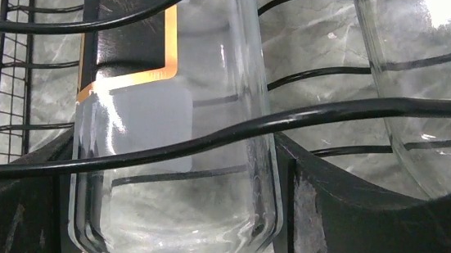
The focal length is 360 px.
Are the gripper fingertips closer than 11cm to the bottle at x=176, y=219? -> yes
